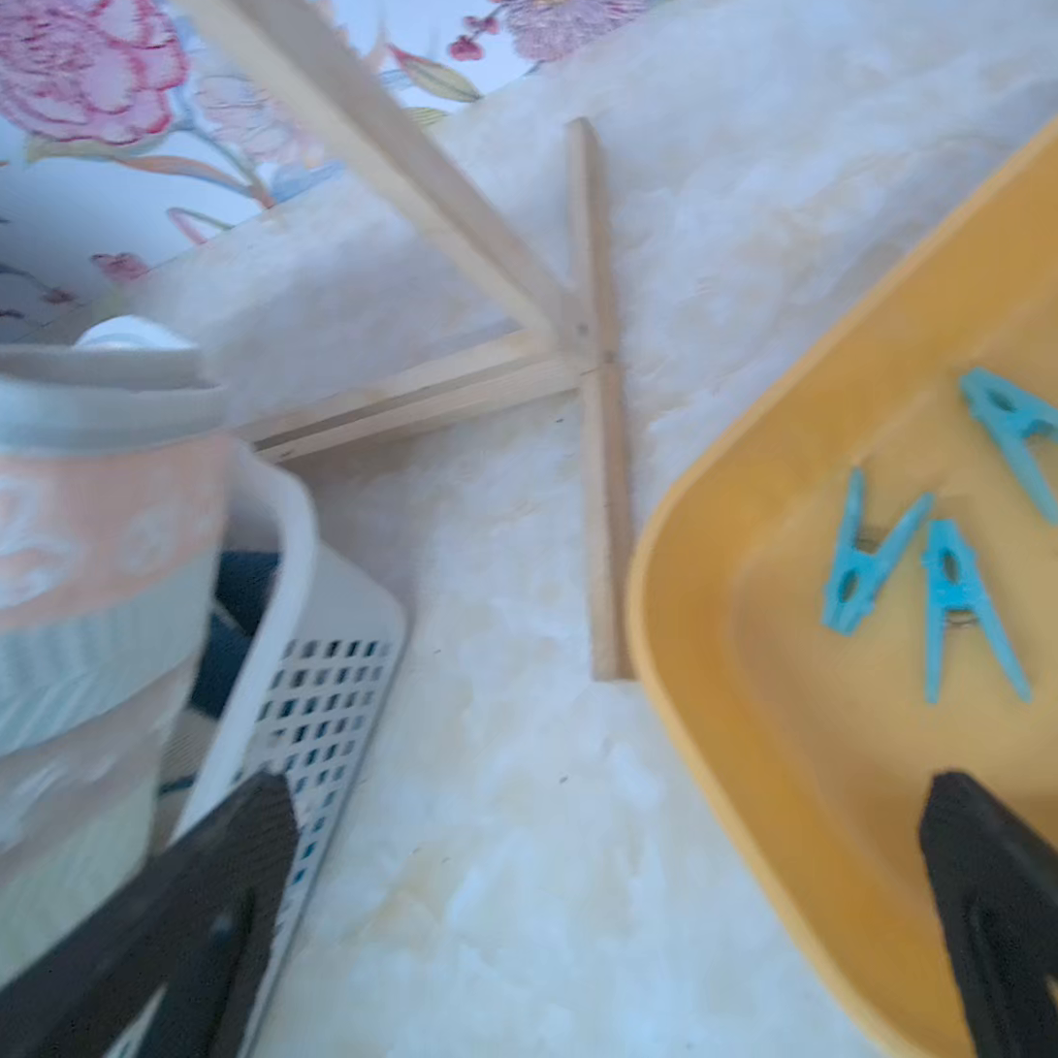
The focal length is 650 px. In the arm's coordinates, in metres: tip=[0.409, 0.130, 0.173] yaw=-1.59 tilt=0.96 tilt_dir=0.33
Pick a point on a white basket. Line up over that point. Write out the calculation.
White basket: pixel (312, 684)
Going straight down, the gripper lands at: (789, 794)
Offset right in the picture ≈ -0.165 m
Offset up in the picture ≈ 0.032 m
Picture right, in the arm's axes = (cos(yaw), sin(yaw)) = (cos(-1.59), sin(-1.59)) = (-0.019, -1.000)
Picture up, in the arm's axes = (-sin(yaw), cos(yaw)) = (1.000, -0.019)
Move = offset right × picture right + offset up × picture up = -0.165 × (-0.019, -1.000) + 0.032 × (1.000, -0.019) = (0.035, 0.164) m
Target = tip + move = (0.409, 0.130) + (0.035, 0.164) = (0.444, 0.294) m
Distance to move = √(0.035² + 0.164²) = 0.168 m
Lined up to begin with (within 0.02 m)? 0.168 ≥ 0.02, so no
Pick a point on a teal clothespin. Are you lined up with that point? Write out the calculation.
Teal clothespin: pixel (1017, 417)
Going straight down, the gripper lands at: (789, 794)
Offset right in the picture ≈ 0.086 m
Offset up in the picture ≈ 0.109 m
Picture right, in the arm's axes = (cos(yaw), sin(yaw)) = (cos(-1.59), sin(-1.59)) = (-0.019, -1.000)
Picture up, in the arm's axes = (-sin(yaw), cos(yaw)) = (1.000, -0.019)
Move = offset right × picture right + offset up × picture up = 0.086 × (-0.019, -1.000) + 0.109 × (1.000, -0.019) = (0.107, -0.088) m
Target = tip + move = (0.409, 0.130) + (0.107, -0.088) = (0.516, 0.042) m
Distance to move = √(0.107² + (-0.088)²) = 0.139 m
Lined up (within 0.02 m)? 0.139 ≥ 0.02, so no
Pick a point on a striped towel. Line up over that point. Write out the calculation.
Striped towel: pixel (54, 542)
Going straight down, the gripper lands at: (789, 794)
Offset right in the picture ≈ -0.158 m
Offset up in the picture ≈ 0.056 m
Picture right, in the arm's axes = (cos(yaw), sin(yaw)) = (cos(-1.59), sin(-1.59)) = (-0.019, -1.000)
Picture up, in the arm's axes = (-sin(yaw), cos(yaw)) = (1.000, -0.019)
Move = offset right × picture right + offset up × picture up = -0.158 × (-0.019, -1.000) + 0.056 × (1.000, -0.019) = (0.059, 0.157) m
Target = tip + move = (0.409, 0.130) + (0.059, 0.157) = (0.468, 0.287) m
Distance to move = √(0.059² + 0.157²) = 0.168 m
Lined up to begin with (within 0.02 m)? 0.168 ≥ 0.02, so no
